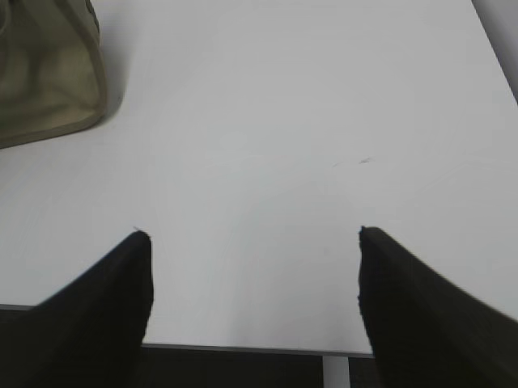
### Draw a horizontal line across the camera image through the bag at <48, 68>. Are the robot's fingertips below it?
yes

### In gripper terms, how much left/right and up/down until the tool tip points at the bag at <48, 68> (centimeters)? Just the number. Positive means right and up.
(-21.4, +0.5)

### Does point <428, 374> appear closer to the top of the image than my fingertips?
no

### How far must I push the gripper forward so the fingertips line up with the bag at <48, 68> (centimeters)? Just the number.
34.1

